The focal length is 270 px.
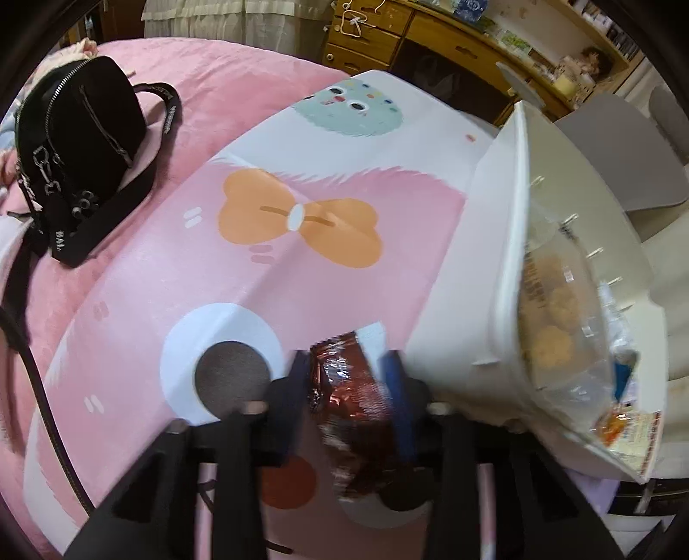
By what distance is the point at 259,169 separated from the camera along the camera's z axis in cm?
16.2

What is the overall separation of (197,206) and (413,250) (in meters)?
0.14

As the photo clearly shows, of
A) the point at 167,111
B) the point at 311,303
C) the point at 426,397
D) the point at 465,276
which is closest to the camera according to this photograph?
the point at 426,397

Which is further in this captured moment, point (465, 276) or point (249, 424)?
point (465, 276)

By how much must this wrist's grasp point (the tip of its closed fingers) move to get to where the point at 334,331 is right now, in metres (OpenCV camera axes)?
(-0.004, -0.015, 0.006)

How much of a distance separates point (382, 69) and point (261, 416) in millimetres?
1259

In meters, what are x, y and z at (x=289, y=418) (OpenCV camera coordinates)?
(-0.017, 0.040, 0.077)

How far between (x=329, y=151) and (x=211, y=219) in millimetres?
100

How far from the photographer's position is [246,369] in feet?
0.40

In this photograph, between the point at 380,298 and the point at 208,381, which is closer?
the point at 208,381

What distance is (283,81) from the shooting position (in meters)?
0.38

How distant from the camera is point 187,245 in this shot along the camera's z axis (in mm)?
134

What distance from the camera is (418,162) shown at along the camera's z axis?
0.20m

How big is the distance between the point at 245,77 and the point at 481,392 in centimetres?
60.3

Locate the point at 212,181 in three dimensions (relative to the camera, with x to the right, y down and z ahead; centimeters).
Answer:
(-8.7, -7.4, 15.2)

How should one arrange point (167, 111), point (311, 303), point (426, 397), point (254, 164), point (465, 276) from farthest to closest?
point (167, 111) → point (254, 164) → point (311, 303) → point (465, 276) → point (426, 397)

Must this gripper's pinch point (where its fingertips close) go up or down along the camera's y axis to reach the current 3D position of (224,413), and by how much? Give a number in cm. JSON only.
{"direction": "down", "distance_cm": 2.4}

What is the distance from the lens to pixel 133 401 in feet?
0.33

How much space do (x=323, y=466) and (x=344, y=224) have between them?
138 millimetres

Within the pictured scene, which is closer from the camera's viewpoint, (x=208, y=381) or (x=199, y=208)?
(x=208, y=381)

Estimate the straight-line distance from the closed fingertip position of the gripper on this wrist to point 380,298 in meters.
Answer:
0.04

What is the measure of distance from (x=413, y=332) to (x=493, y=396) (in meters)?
0.07

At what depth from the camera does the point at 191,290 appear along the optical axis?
0.417 ft

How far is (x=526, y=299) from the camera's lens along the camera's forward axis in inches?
4.04

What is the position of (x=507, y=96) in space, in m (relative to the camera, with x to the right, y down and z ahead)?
(0.644, -0.765, 0.672)

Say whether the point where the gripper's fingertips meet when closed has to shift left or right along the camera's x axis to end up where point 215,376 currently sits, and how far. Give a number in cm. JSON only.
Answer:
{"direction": "left", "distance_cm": 6.3}

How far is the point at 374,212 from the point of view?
0.551 ft
